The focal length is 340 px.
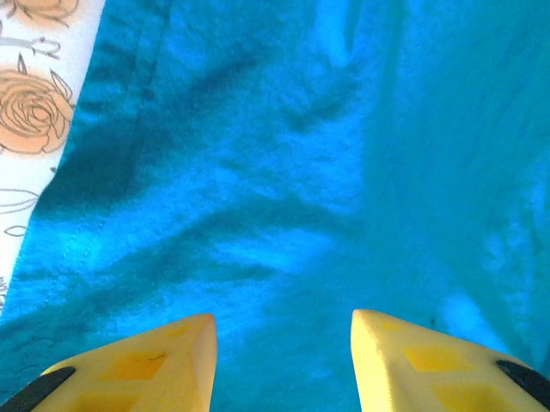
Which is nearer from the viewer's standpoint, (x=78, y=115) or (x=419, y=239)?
(x=78, y=115)

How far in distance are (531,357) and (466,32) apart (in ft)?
0.97

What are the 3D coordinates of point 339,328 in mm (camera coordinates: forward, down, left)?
(193, 70, -36)

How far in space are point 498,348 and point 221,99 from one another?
301 millimetres

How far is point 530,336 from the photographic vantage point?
30.5 cm

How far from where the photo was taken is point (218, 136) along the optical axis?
5.50 inches

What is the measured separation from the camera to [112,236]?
0.13 m

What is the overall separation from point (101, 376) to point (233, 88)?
0.368 feet

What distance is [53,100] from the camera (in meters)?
0.11

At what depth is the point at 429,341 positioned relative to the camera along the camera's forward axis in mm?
72

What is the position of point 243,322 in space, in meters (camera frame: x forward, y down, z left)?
(0.162, 0.056, 0.017)

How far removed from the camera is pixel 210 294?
0.499 feet

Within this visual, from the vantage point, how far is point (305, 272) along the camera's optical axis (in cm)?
17.4

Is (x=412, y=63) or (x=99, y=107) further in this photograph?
(x=412, y=63)

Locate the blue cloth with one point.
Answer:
(284, 172)

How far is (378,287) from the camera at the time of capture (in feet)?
0.67

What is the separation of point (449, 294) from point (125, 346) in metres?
0.23
